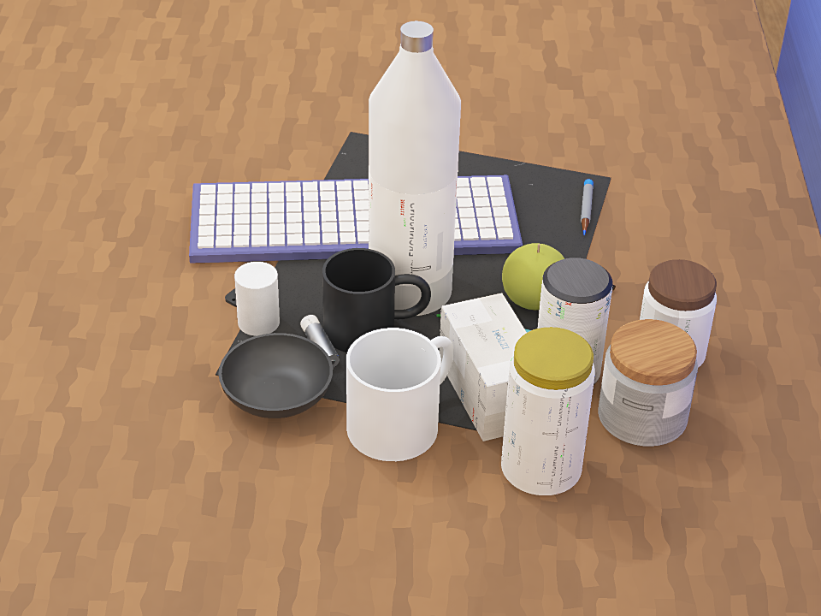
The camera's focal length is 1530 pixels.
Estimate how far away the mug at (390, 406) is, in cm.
141.5
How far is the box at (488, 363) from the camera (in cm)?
151.9
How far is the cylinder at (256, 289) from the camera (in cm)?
157.2
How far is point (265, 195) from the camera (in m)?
1.703
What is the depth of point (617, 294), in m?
1.614
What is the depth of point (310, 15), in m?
2.043
